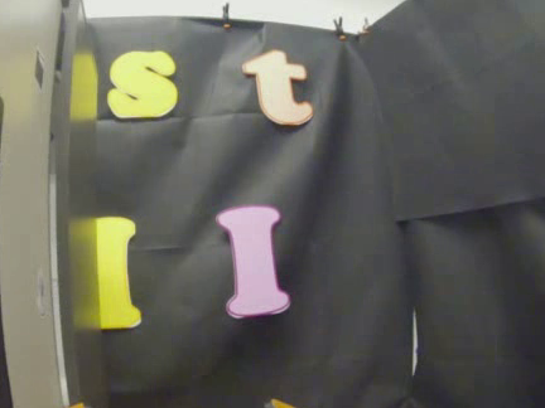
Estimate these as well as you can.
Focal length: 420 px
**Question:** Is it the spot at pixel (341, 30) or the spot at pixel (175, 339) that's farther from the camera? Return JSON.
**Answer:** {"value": "spot at pixel (341, 30)"}

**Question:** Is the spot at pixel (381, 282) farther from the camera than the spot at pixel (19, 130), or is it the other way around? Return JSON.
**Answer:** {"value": "spot at pixel (381, 282)"}

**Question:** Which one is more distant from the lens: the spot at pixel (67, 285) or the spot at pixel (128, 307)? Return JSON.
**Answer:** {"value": "spot at pixel (128, 307)"}

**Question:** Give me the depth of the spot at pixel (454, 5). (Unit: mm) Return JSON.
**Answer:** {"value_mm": 857}

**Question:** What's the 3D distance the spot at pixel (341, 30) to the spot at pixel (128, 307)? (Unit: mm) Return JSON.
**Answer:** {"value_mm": 1196}

